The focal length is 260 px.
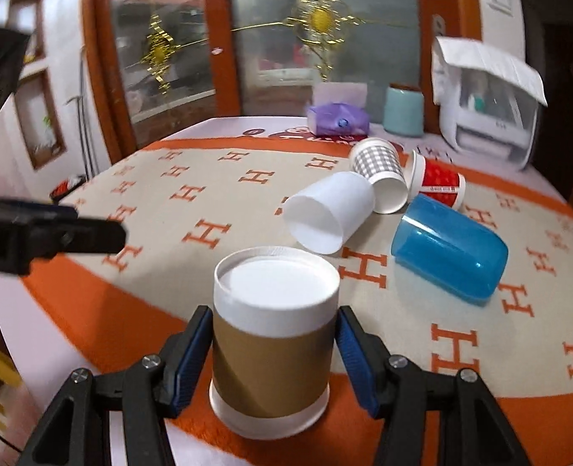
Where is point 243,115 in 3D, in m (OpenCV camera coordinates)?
(-0.153, -0.426, 0.856)

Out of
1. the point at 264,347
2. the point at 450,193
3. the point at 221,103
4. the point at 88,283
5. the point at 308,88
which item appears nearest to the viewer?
the point at 264,347

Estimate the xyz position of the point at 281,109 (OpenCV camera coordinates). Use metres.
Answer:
(-0.014, -0.420, 0.809)

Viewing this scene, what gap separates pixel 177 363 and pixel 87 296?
0.717 feet

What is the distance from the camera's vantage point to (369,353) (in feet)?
0.269

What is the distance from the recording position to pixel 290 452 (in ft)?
0.355

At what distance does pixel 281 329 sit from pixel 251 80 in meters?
0.887

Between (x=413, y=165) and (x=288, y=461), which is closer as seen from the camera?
(x=288, y=461)

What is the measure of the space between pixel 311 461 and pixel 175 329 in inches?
5.52

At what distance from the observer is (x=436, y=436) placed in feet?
0.335

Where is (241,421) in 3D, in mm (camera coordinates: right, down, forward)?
(-21, 93, 101)

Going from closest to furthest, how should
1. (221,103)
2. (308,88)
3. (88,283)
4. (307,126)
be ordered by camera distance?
(88,283), (307,126), (308,88), (221,103)

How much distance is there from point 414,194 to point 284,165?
0.734 ft

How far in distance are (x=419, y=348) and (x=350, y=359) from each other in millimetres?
105

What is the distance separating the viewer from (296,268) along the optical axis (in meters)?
0.122

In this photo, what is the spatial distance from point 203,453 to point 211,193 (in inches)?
12.71

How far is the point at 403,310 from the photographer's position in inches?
7.39

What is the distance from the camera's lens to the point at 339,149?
1.573 ft

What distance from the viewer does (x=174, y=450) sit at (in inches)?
4.12

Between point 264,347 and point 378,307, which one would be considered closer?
point 264,347

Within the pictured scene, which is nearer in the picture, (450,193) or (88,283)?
(88,283)

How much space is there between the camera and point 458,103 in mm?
439

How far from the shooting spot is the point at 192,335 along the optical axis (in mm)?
90
